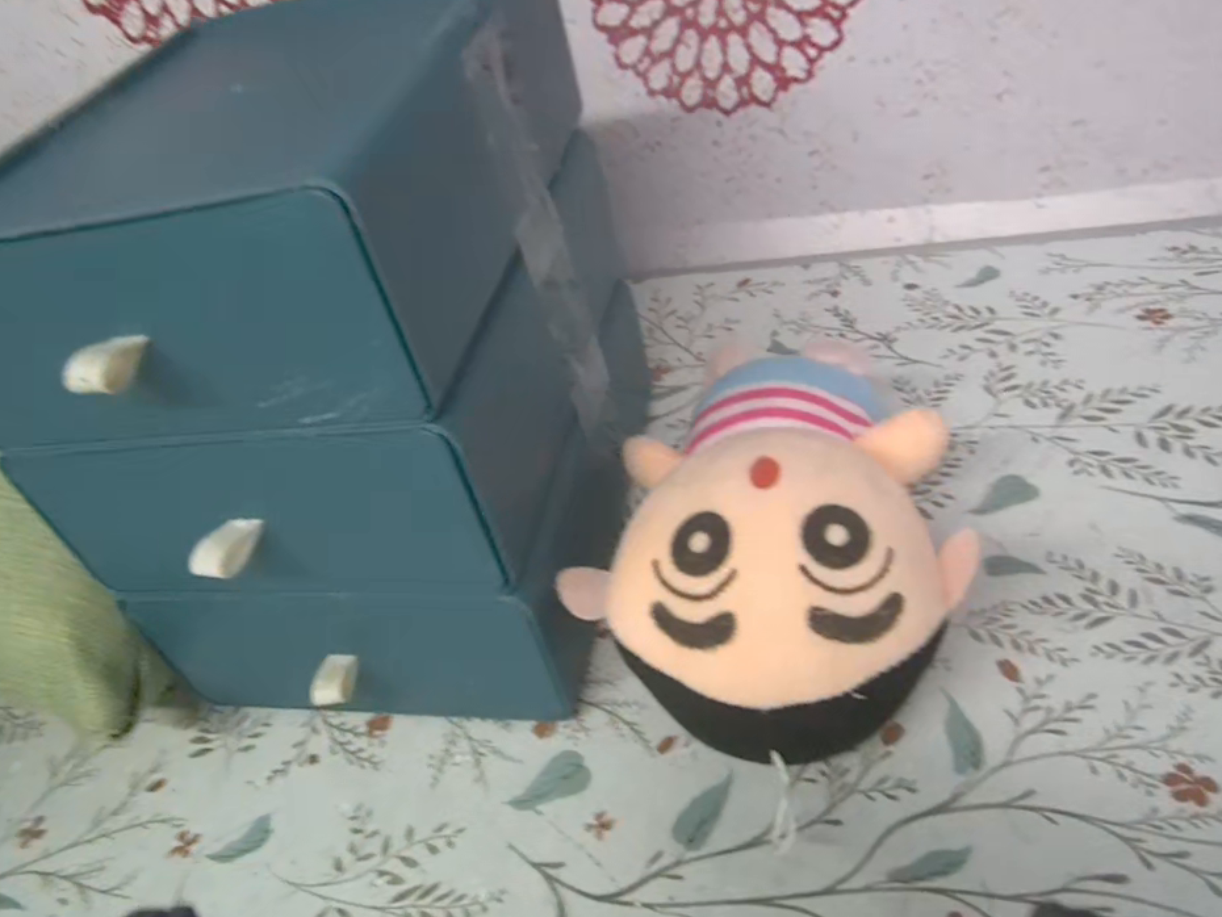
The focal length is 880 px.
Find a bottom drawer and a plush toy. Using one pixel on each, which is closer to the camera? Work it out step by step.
Bottom drawer: pixel (485, 657), depth: about 34.2 cm
Plush toy: pixel (783, 586), depth: about 27.8 cm
Comparison: 27.8 < 34.2
Closer: plush toy
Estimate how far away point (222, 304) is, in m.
0.256
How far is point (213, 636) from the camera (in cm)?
37.3
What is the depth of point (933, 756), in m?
0.316
